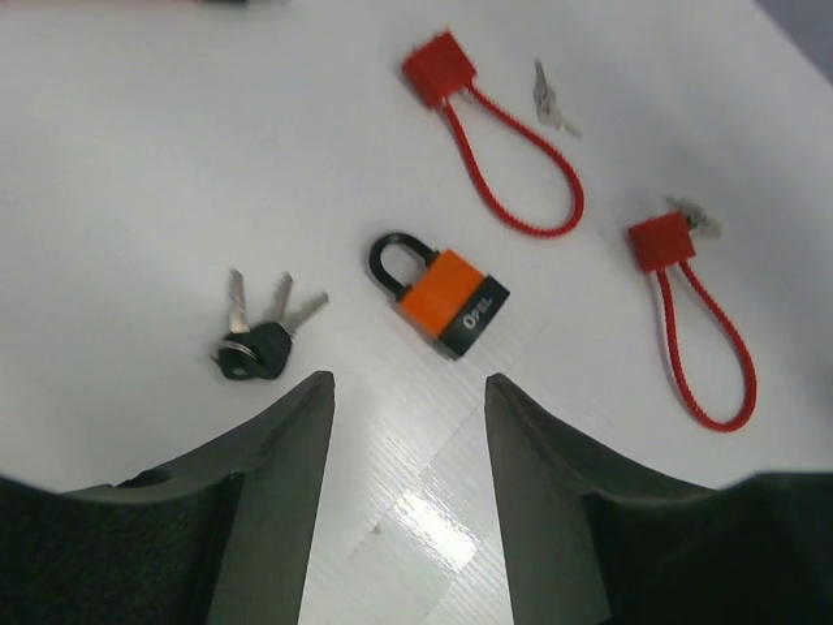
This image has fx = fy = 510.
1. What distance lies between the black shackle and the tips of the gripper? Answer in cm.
13.3 cm away.
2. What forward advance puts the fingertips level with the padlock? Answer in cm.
Roughly 8.8 cm ahead of the tips.
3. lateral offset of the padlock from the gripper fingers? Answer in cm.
2.0 cm right, approximately.
